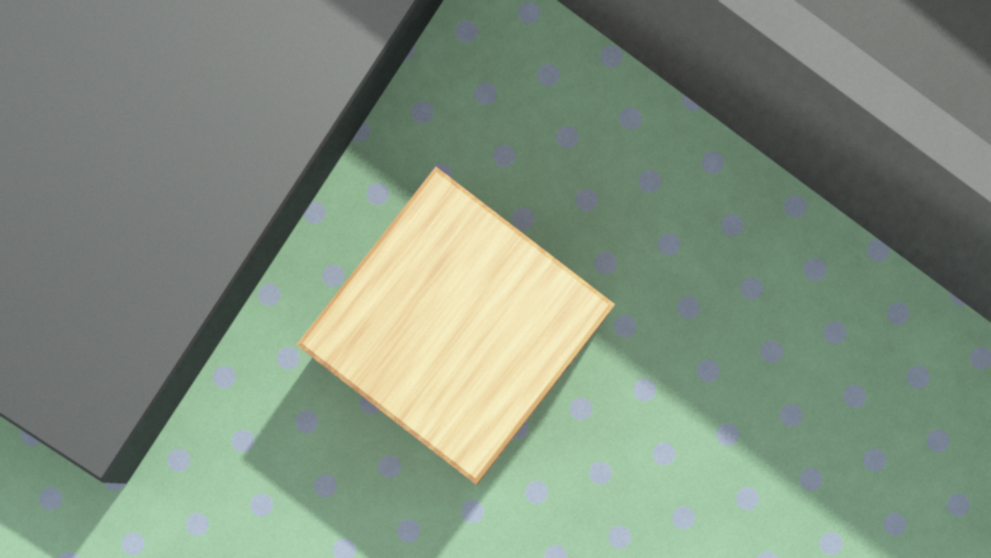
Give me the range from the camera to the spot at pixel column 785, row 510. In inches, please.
26.0

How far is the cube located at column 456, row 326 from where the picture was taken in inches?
23.9

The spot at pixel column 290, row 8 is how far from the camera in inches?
24.7

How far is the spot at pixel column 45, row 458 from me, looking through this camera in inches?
26.0

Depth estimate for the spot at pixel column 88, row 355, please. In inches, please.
24.4

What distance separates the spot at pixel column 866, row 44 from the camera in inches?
26.3

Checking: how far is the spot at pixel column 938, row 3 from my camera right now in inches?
26.3

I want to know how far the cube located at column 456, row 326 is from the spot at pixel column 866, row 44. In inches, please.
5.7

